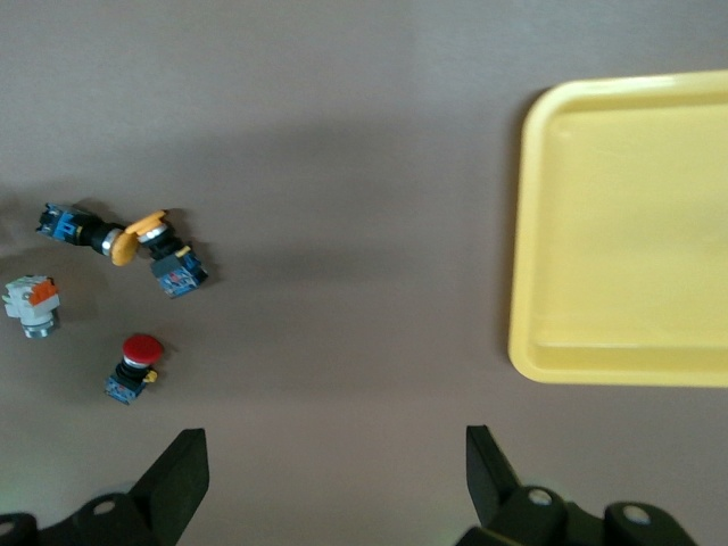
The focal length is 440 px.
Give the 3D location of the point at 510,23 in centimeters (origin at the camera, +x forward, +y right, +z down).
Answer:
(32.9, 10.8, -19.0)

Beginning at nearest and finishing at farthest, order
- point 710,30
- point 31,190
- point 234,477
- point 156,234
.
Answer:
point 710,30
point 156,234
point 31,190
point 234,477

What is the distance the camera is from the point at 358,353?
1.506ft

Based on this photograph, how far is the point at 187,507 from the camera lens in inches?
5.17

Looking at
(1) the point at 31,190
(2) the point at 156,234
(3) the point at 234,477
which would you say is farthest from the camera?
(3) the point at 234,477

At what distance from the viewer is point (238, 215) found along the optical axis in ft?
1.367

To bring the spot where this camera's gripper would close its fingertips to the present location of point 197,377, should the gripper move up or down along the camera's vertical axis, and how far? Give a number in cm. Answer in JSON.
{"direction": "down", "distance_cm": 5.6}

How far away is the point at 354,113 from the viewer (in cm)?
36.8

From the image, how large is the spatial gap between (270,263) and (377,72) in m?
0.200

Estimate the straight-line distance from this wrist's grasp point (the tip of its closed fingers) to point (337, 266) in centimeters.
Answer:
26.9

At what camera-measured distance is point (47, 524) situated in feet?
2.090

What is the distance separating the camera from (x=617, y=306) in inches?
15.99

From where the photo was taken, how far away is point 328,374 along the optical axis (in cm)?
47.4

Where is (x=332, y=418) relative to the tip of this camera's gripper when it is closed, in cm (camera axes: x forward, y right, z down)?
(33.2, -2.7, 10.2)

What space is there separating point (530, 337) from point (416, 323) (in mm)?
108

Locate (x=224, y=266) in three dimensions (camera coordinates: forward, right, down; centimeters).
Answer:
(43.9, -14.2, -0.8)

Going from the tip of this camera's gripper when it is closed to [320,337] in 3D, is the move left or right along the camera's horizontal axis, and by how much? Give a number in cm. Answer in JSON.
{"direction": "left", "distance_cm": 3.7}

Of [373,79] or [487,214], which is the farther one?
[487,214]

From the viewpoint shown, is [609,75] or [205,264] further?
[205,264]

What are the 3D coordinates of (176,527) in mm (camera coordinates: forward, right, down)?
(126, -55, 73)

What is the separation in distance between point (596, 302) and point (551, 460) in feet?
0.639

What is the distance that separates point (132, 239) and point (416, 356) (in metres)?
0.301

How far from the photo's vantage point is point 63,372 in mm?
520

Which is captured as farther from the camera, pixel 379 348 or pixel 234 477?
pixel 234 477

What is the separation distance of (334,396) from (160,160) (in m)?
0.296

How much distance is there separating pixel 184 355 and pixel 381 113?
0.334 meters

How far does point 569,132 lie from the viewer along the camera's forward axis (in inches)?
13.93
